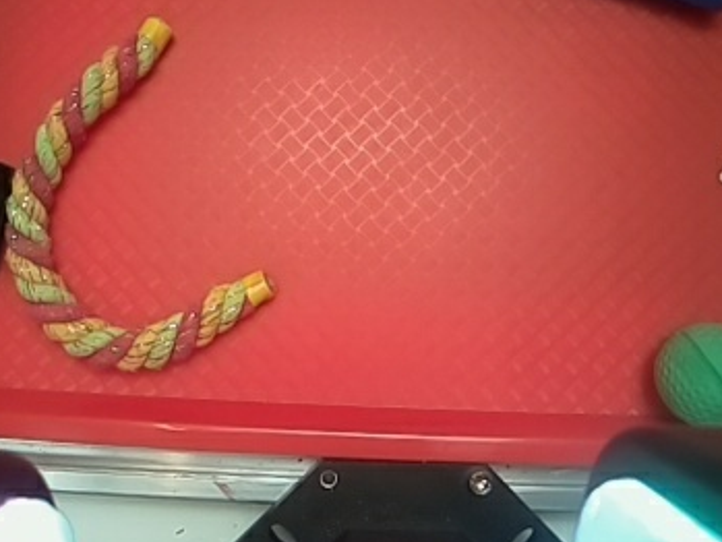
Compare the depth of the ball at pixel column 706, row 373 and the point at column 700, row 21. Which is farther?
The point at column 700, row 21.
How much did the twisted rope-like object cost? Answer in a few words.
Can't tell from the photo
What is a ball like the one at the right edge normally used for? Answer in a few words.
Playing, such as throwing or bouncing
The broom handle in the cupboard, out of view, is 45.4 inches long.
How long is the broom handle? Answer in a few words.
45.4 inches
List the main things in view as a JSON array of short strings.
["twisted multicoloured rope", "green ball", "red textured surface with a raised edge", "metal rail", "black gripper parts", "blue object at the top right edge"]
